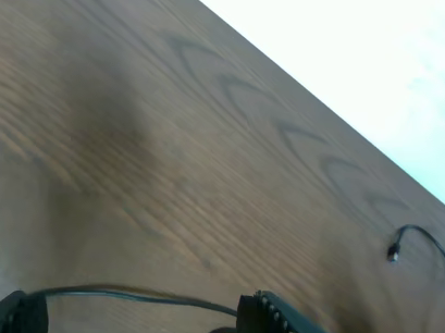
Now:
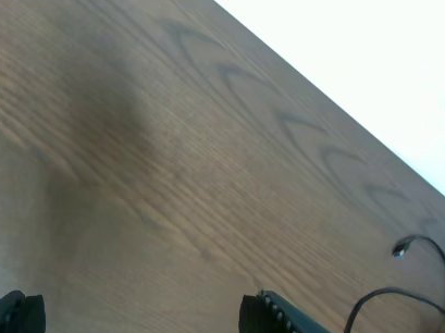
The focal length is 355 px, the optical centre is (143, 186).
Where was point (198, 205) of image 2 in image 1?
[199, 215]
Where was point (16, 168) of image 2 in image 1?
[19, 178]
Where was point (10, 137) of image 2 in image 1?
[12, 148]
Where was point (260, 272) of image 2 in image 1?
[261, 282]
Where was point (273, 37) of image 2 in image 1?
[273, 48]
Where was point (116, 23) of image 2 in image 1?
[118, 35]
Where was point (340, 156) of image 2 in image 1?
[340, 165]
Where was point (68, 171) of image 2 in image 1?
[69, 181]
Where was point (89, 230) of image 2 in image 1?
[91, 240]
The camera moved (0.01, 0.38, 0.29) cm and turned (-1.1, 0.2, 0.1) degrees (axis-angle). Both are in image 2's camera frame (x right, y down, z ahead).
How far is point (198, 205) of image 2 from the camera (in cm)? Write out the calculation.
Match in image 1: (199, 215)
Lens distortion: small
With the camera's turn undone = (199, 215) rotated by (1.1, -0.2, -0.1) degrees = (198, 208)
Disparity in y = 208 - 205 = 3 px, too small to triangulate
Estimated depth ≈ 41.8 cm
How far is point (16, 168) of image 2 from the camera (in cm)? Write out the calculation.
Match in image 1: (19, 178)
Lens distortion: small
With the camera's turn undone = (19, 178) rotated by (1.1, -0.2, -0.1) degrees = (18, 171)
Disparity in y = 171 - 168 = 3 px, too small to triangulate
Estimated depth ≈ 34.2 cm
